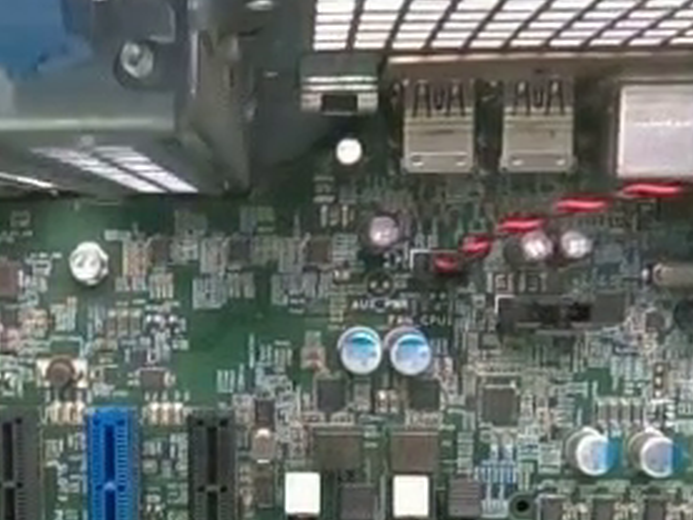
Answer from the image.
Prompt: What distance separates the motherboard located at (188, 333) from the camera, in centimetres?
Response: about 20.1 centimetres

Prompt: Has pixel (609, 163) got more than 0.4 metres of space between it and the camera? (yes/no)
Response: no

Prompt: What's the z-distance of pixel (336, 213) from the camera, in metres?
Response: about 0.203 metres

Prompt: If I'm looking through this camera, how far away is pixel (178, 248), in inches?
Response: about 7.9 inches

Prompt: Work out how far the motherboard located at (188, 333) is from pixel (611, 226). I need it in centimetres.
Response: about 8.8 centimetres

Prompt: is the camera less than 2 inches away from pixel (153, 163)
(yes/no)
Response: no

